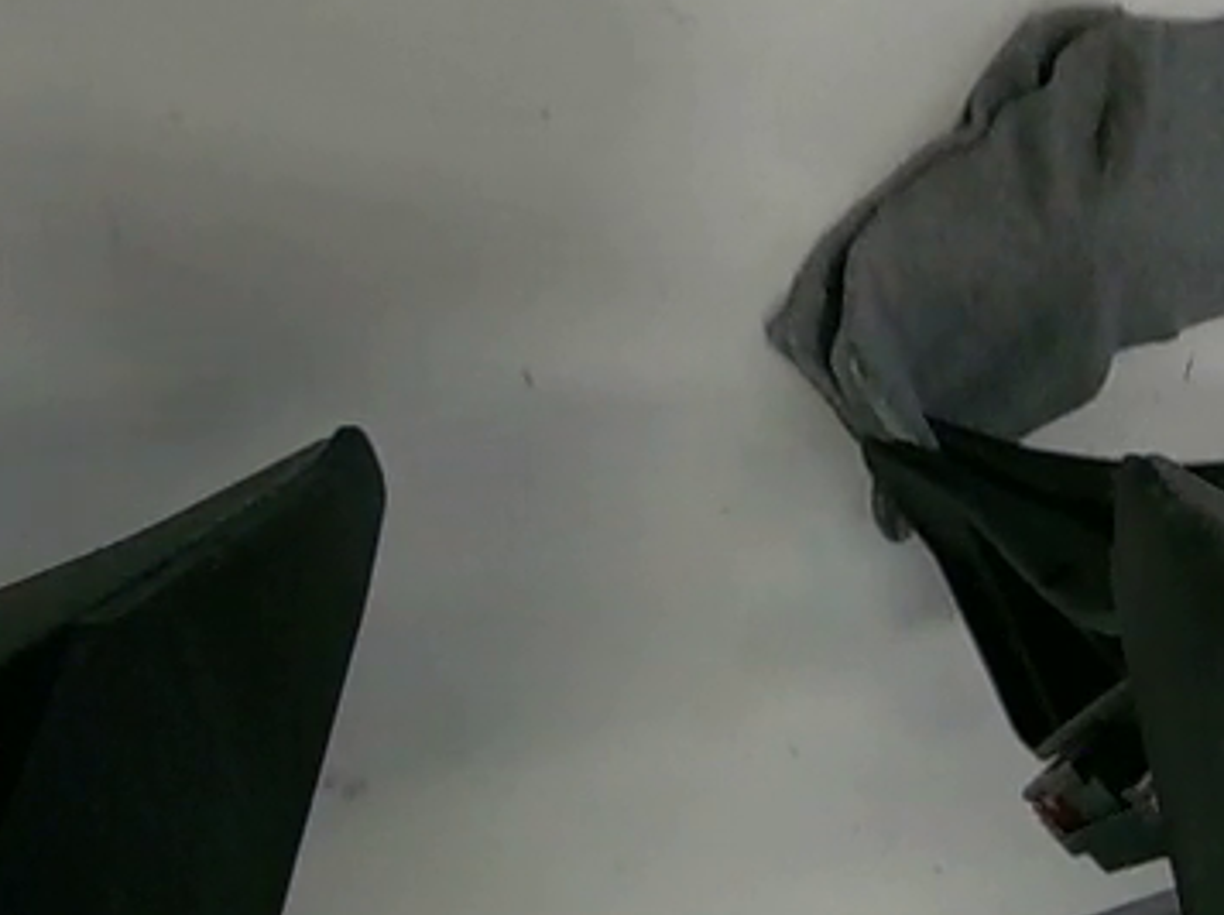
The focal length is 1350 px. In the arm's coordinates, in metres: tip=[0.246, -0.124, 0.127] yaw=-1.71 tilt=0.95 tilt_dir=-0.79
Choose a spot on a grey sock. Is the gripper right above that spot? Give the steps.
Grey sock: at (1146, 179)
Spot straight below the gripper: (342, 325)
Error right in the picture ≈ 0.221 m
Error up in the picture ≈ 0.018 m
Picture right, in the arm's axes = (cos(yaw), sin(yaw)) = (cos(-1.71), sin(-1.71)) = (-0.139, -0.990)
Picture up, in the arm's axes = (-sin(yaw), cos(yaw)) = (0.990, -0.139)
Move = error right * picture right + error up * picture up = 0.221 * (-0.139, -0.990) + 0.018 * (0.990, -0.139) = (-0.013, -0.221) m
New position = tip + move = (0.246, -0.124) + (-0.013, -0.221) = (0.233, -0.345) m
Length of the move = sqrt((-0.013)^2 + (-0.221)^2) = 0.221 m
Lined up (within 0.02 m)? 0.221 >= 0.02, so no
